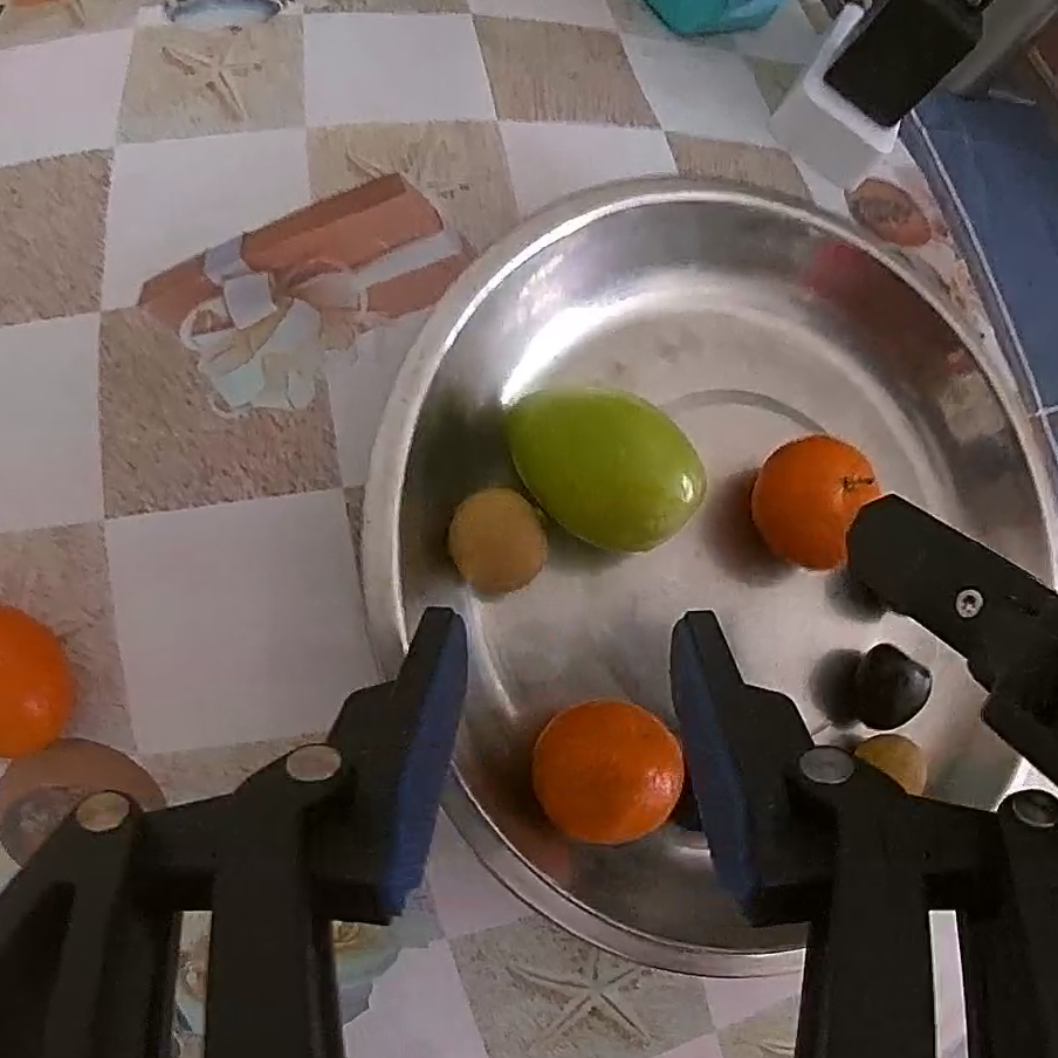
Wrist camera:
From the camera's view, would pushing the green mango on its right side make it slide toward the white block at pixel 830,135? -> no
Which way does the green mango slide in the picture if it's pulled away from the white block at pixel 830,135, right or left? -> left
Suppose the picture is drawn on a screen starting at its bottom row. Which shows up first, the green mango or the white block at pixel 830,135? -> the green mango
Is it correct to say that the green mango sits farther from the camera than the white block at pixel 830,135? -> no
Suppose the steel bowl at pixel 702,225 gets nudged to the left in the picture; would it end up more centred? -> yes
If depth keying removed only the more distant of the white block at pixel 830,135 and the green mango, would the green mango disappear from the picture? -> no
